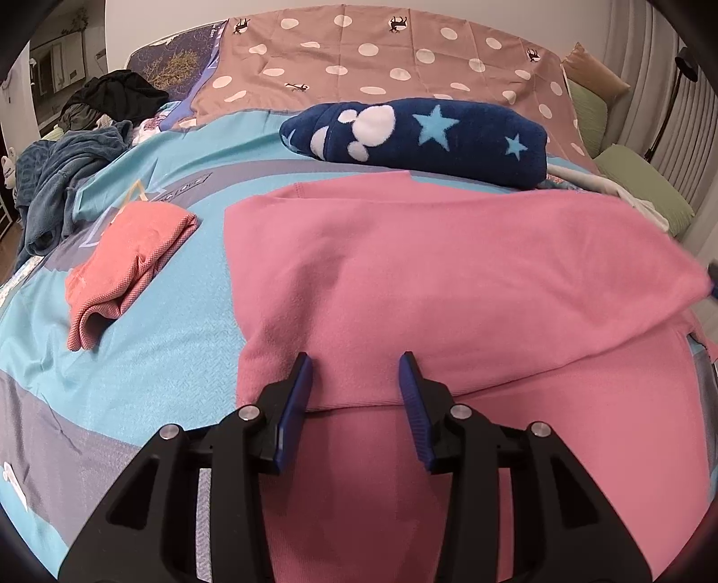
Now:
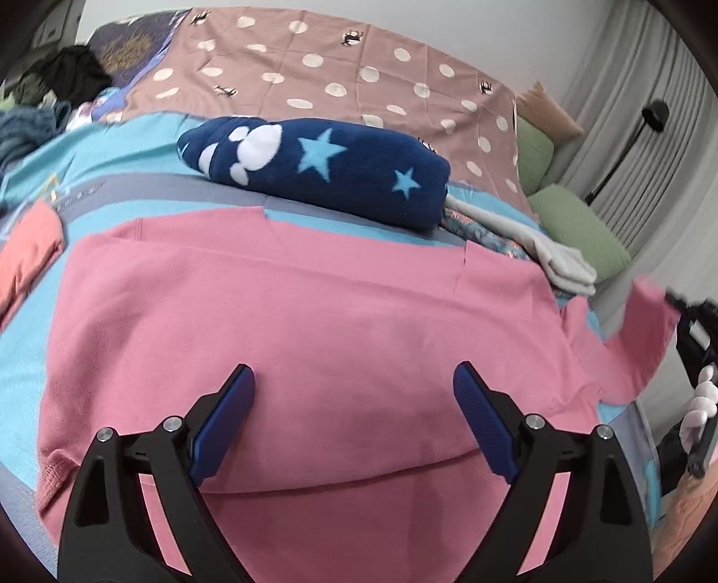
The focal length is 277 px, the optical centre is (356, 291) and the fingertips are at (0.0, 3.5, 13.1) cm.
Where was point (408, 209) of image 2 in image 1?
[519, 169]
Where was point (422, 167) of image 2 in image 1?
[525, 132]
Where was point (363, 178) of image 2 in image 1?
[479, 145]
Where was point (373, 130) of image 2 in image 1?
[473, 103]
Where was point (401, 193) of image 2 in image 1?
[514, 156]
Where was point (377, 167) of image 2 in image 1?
[489, 135]
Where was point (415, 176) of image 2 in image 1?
[521, 140]
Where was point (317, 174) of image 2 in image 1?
[437, 145]
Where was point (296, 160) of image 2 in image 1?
[416, 134]
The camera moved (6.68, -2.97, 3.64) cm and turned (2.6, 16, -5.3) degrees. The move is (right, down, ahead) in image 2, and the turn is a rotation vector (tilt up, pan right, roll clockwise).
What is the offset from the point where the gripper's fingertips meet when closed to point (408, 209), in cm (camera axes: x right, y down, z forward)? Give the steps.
In image 1: (519, 169)
Lens distortion: too large to triangulate
Depth: about 25.4 cm
Right of the camera: about 5.0 cm
Down from the camera: about -7.9 cm
From the fingertips = (right, down, depth) - fingertips = (5.0, -7.9, 25.4) - (0.0, 3.5, 13.1) = (5.0, -11.4, 12.3) cm
If I closed now, would that point be between the fingertips? no
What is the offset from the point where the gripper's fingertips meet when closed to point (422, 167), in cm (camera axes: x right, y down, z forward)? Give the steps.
In image 1: (525, 132)
Lens distortion: too large to triangulate
Depth: about 23.7 cm
Right of the camera: about 6.3 cm
Down from the camera: about -11.7 cm
From the fingertips = (right, down, depth) - fingertips = (6.3, -11.7, 23.7) - (0.0, 3.5, 13.1) = (6.3, -15.2, 10.6) cm
If I closed now, would that point be between the fingertips? no
